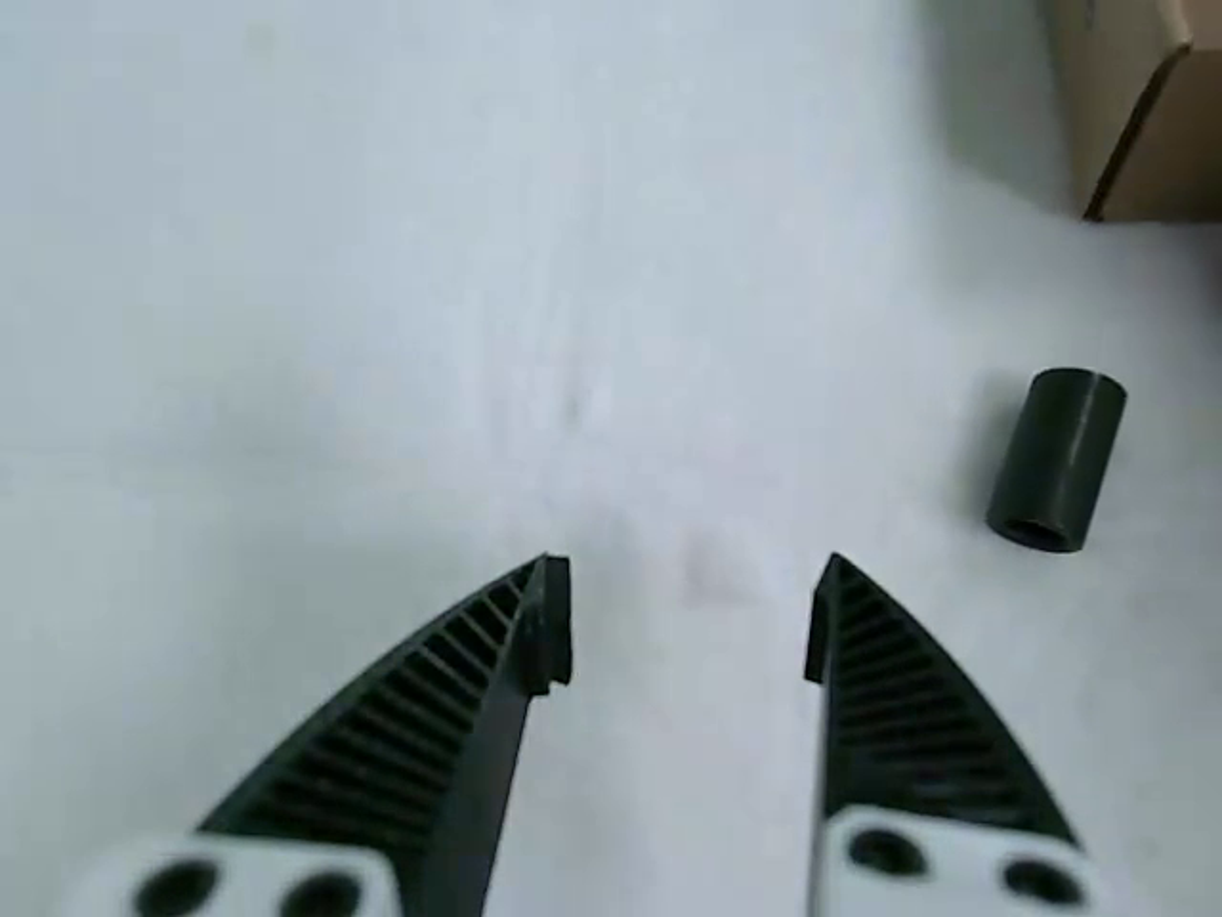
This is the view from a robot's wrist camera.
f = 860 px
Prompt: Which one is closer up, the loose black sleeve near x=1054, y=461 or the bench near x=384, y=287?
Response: loose black sleeve

